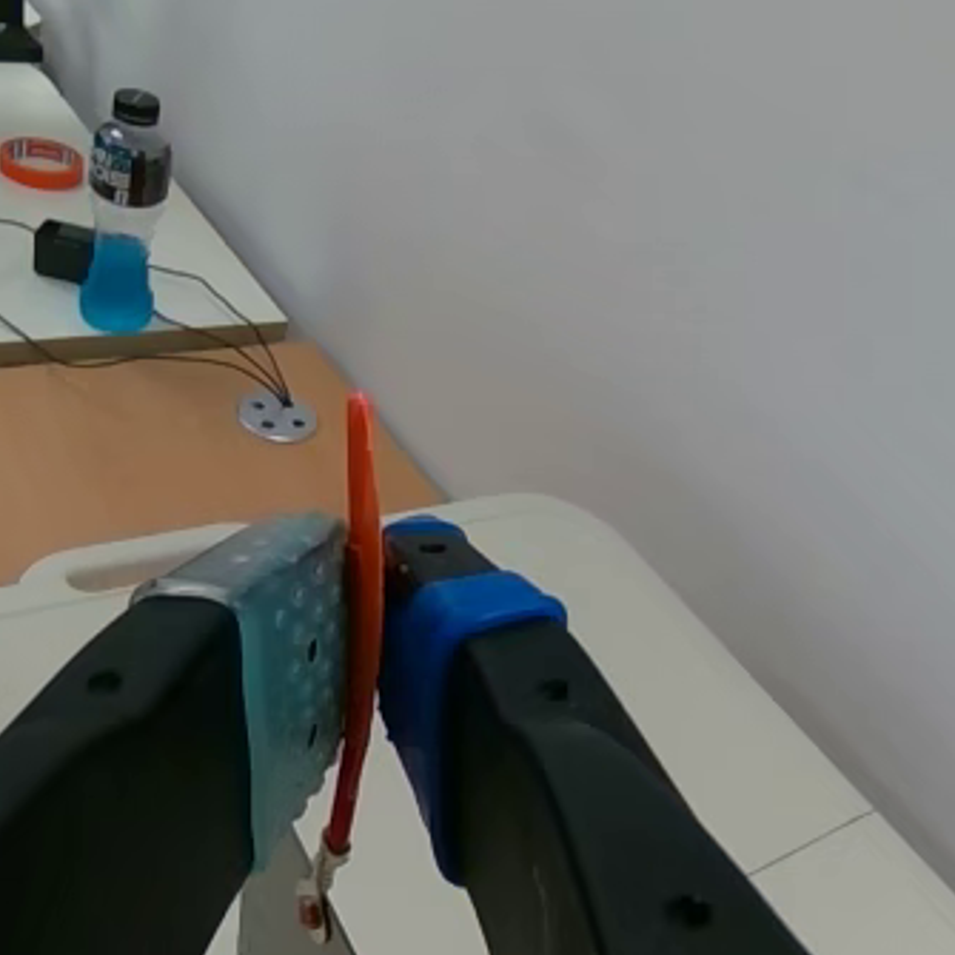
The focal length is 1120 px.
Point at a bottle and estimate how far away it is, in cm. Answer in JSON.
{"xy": [132, 158], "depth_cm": 96.3}
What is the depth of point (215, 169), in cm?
127.9
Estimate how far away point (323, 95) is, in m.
1.071
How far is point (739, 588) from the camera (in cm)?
77.2
